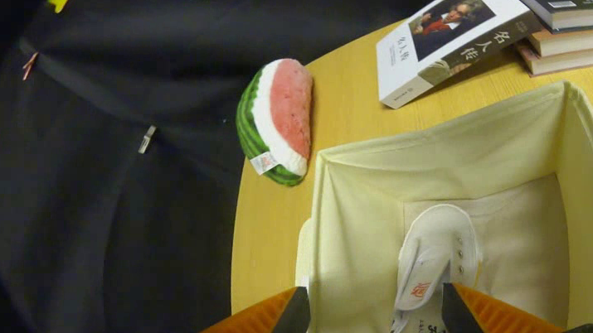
Question: Do you think the white book at x=453, y=37 or the watermelon-slice plush at x=277, y=120 is closer to the camera?
Answer: white book

Question: Do you think the surface at x=540, y=73 or the surface at x=181, y=173 is closer to the camera?
Answer: surface at x=540, y=73

Question: Do you think the open cream fabric storage box at x=590, y=157 or the surface at x=233, y=103 is closer to the camera?
Answer: open cream fabric storage box at x=590, y=157

Question: Do you think the surface at x=521, y=248 or the surface at x=246, y=242 is closer to the camera?
Answer: surface at x=521, y=248

